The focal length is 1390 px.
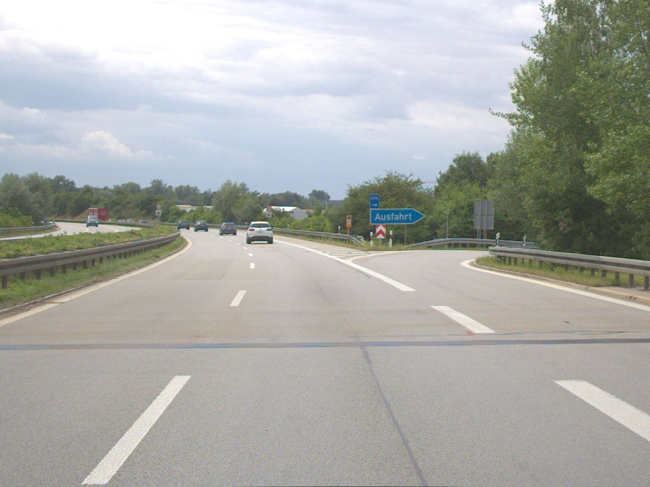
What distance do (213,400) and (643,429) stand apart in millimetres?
4007

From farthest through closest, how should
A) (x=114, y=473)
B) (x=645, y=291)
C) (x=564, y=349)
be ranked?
1. (x=645, y=291)
2. (x=564, y=349)
3. (x=114, y=473)

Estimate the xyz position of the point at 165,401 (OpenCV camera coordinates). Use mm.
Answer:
(-1402, 1390, 12308)

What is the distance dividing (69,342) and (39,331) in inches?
75.0

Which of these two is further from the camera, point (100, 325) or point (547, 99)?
point (547, 99)

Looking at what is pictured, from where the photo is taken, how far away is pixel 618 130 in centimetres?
4644

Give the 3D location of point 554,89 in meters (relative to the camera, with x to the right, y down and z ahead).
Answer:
(8.20, -5.45, 49.55)

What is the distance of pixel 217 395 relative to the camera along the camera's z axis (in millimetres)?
12909

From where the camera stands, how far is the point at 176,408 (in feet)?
39.2

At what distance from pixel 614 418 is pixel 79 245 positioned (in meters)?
27.9

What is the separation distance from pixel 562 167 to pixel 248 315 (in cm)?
2975

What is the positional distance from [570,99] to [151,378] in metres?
36.5

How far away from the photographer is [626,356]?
53.6 ft

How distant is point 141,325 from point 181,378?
734cm

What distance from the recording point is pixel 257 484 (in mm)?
8358

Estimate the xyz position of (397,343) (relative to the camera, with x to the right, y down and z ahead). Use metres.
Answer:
(0.96, 1.30, 18.24)

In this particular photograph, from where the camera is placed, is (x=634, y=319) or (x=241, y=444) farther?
(x=634, y=319)

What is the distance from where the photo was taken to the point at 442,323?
21560 millimetres

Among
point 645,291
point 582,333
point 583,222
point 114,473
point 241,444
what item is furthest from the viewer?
point 583,222

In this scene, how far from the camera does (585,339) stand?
60.8 feet

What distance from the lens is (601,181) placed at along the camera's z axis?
46945mm

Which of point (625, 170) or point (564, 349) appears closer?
point (564, 349)

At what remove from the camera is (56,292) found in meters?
29.5
